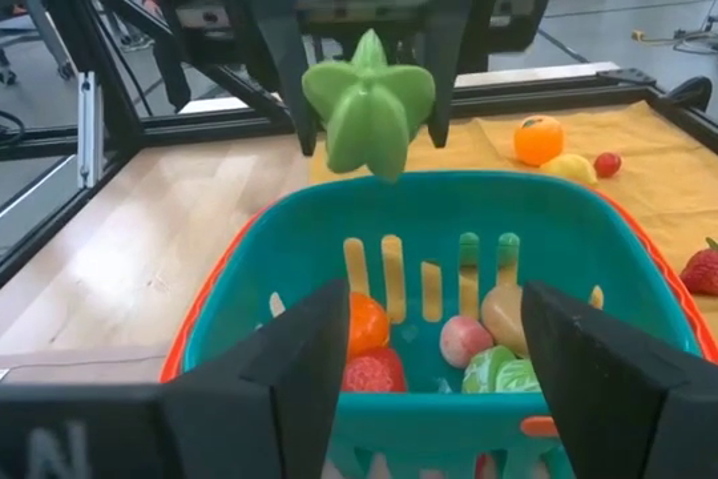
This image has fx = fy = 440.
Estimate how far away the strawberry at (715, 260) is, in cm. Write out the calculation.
True size ≈ 3.9 cm
Endpoints: (713, 294), (717, 242)
Apparent size = √((717 − 713)² + (294 − 242)²) = 52 px
Depth = focal length × true size / apparent size = 440 × 3.9 / 52 = 33.0 cm
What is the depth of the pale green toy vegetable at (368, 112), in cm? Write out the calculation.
True size ≈ 4.0 cm
Endpoints: (309, 69), (409, 143)
Apparent size = √((409 − 309)² + (143 − 69)²) = 124 px
Depth = focal length × true size / apparent size = 440 × 4.0 / 124 = 14.2 cm
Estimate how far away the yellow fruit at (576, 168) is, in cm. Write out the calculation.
True size ≈ 4.2 cm
Endpoints: (549, 161), (594, 173)
Apparent size = √((594 − 549)² + (173 − 161)²) = 47 px
Depth = focal length × true size / apparent size = 440 × 4.2 / 47 = 39.3 cm
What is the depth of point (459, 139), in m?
0.545
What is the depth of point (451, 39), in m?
0.189
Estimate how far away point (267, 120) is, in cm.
59.4
